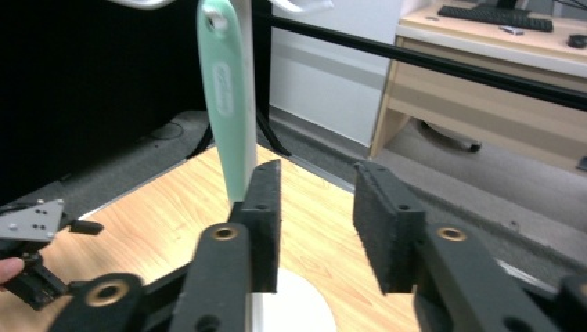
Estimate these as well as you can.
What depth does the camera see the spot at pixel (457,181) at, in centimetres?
157.6
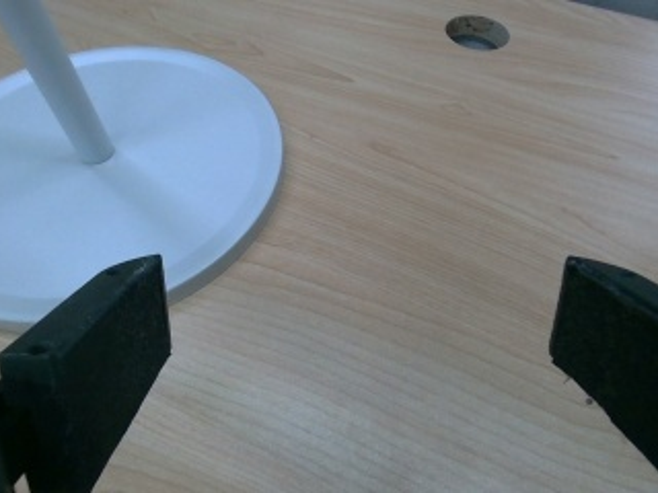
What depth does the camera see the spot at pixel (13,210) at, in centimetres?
22.5
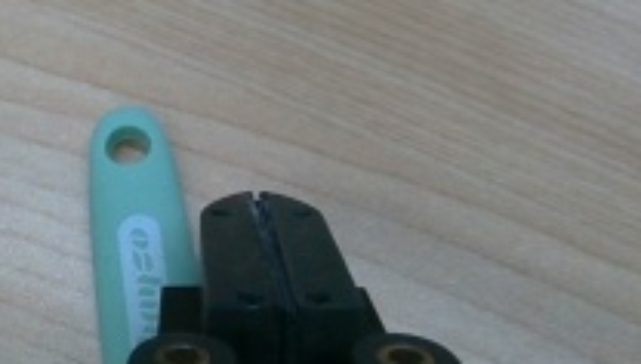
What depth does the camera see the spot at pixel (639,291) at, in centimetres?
12.9
